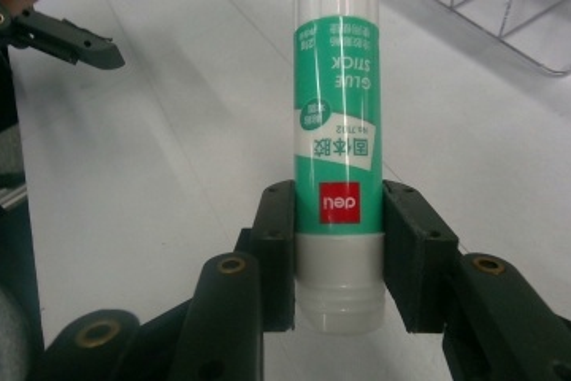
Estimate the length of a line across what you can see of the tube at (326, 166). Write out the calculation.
Physical size ≈ 2.0 cm
Edges: (296, 167), (381, 166)
Size in pixels = √((381 - 296)² + (167 - 166)²) = 85 px
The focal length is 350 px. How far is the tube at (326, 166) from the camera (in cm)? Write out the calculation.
Depth = focal length · physical size / size in pixels = 350 · 2.0 / 85 = 8.2 cm
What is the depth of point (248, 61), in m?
0.250
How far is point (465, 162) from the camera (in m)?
0.176
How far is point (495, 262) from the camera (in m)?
0.068
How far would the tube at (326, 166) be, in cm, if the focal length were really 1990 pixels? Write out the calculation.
Depth = focal length · physical size / size in pixels = 1990 · 2.0 / 85 = 46.8 cm
